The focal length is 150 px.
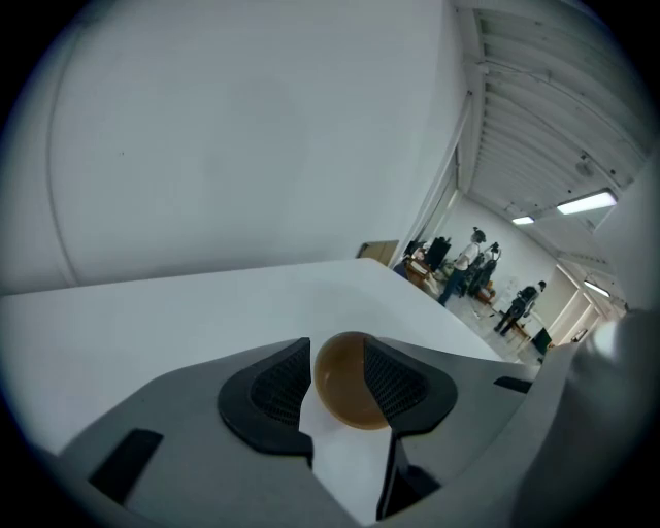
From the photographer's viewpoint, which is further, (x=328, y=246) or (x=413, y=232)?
(x=413, y=232)

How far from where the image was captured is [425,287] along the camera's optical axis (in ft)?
8.314

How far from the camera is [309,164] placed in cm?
37.4

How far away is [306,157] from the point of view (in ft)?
1.165

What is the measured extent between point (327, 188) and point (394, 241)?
92.0 centimetres

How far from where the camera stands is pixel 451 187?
2.862 m

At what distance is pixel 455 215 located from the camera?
382.3cm

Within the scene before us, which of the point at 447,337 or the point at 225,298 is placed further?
the point at 447,337

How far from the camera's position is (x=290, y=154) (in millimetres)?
321

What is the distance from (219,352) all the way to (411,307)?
424 millimetres

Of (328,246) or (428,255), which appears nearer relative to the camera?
(328,246)

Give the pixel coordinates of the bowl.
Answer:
(349,397)

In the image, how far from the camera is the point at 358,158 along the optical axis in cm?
47.3

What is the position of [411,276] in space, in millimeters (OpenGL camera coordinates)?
(1084, -180, -2024)

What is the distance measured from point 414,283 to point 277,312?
85.33 inches

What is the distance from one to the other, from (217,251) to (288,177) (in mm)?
253

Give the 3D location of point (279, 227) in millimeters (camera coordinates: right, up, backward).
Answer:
(-154, 105, -430)

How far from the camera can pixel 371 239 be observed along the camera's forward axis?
917 mm
